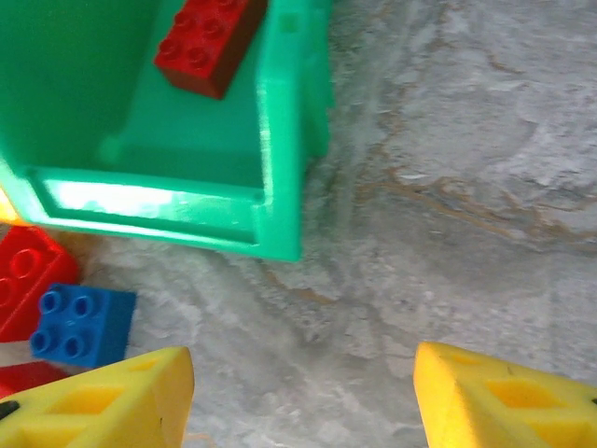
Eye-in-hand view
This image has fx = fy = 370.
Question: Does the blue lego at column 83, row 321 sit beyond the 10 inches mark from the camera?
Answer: No

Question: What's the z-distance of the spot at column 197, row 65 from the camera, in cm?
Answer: About 16.8 centimeters

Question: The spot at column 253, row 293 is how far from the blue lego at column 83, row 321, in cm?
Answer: About 7.2 centimeters

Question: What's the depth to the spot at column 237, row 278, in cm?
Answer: About 16.3 centimeters

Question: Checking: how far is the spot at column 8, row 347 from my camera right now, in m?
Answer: About 0.177 meters

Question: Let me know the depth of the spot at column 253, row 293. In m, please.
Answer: About 0.160 meters

